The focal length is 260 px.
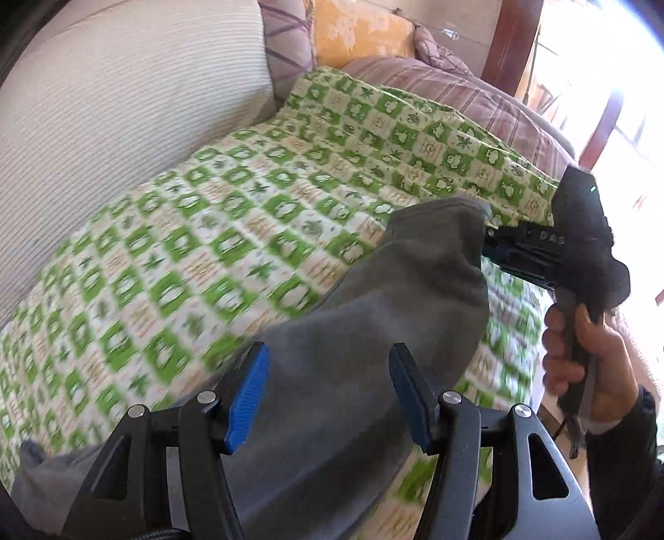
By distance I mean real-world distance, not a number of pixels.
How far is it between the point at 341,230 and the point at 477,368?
197 mm

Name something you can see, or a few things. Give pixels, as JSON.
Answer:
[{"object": "grey pants", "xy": [372, 332]}]

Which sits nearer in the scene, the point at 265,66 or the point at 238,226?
the point at 238,226

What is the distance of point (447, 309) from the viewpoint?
19.2 cm

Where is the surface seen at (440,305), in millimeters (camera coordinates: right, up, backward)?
(92, -22, -195)

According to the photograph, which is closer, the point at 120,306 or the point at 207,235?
the point at 120,306

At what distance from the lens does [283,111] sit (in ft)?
1.353

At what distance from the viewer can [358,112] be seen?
1.171ft

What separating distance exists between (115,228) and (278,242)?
0.222m

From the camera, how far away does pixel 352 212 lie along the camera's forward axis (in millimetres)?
291

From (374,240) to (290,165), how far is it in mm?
166

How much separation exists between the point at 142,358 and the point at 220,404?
16.8 centimetres

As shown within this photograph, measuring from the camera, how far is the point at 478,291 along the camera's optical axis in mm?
188

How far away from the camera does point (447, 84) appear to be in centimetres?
36.7

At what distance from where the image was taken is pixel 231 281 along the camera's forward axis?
0.759ft

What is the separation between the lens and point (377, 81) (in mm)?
387

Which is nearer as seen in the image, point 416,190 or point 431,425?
point 431,425

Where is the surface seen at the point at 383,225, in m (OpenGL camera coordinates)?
(0.063, 0.061, -0.282)
